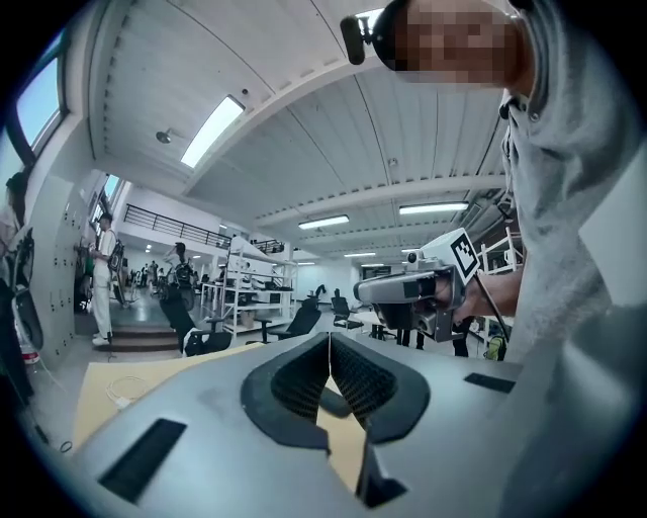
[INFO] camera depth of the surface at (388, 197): 247.7 cm
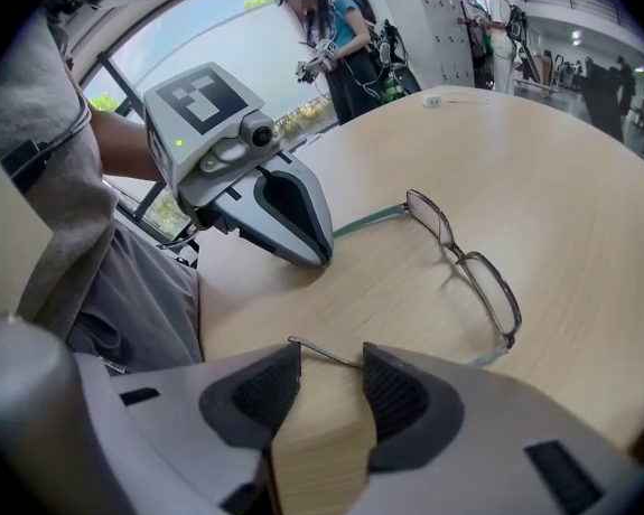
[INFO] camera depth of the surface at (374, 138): 28.5 cm
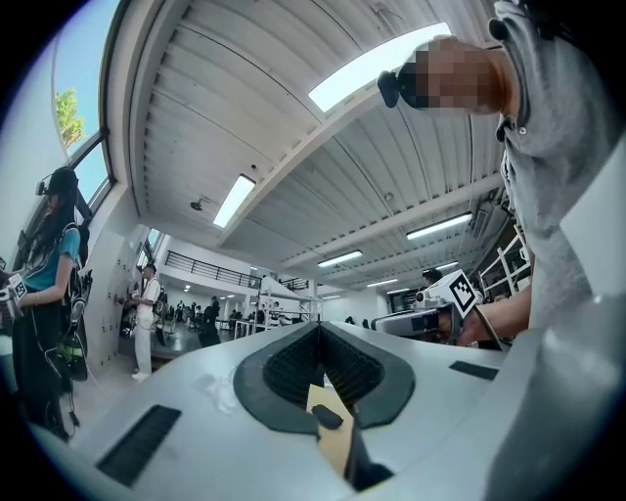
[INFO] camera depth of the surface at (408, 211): 233.1 cm
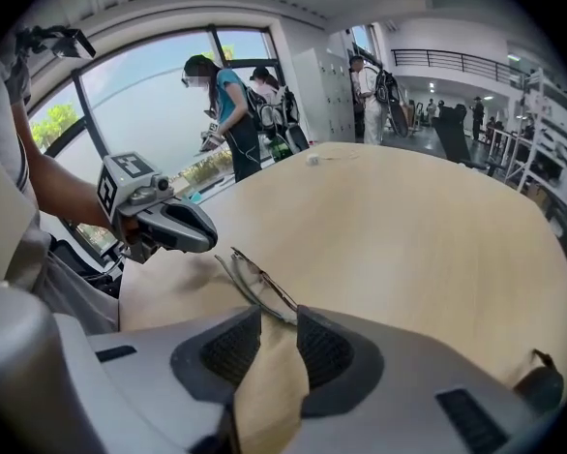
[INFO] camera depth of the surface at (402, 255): 16.2 cm
